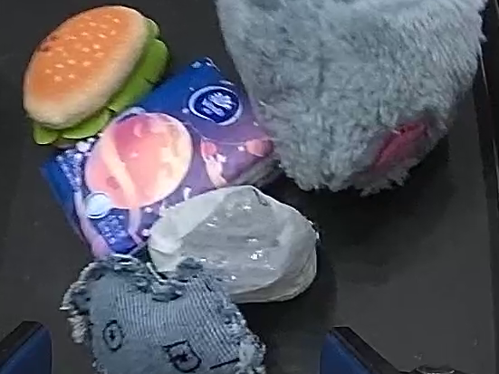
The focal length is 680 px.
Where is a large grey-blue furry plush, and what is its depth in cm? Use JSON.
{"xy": [350, 20], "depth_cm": 17.4}
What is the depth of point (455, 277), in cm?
19.3
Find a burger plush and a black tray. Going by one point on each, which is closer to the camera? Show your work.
Burger plush: at (103, 57), depth: about 24.0 cm
Black tray: at (430, 265), depth: about 19.8 cm
Depths: 19.8 < 24.0
Closer: black tray
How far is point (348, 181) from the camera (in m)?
0.179
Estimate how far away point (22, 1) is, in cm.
32.9
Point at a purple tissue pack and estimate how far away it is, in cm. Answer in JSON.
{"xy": [194, 135], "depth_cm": 22.4}
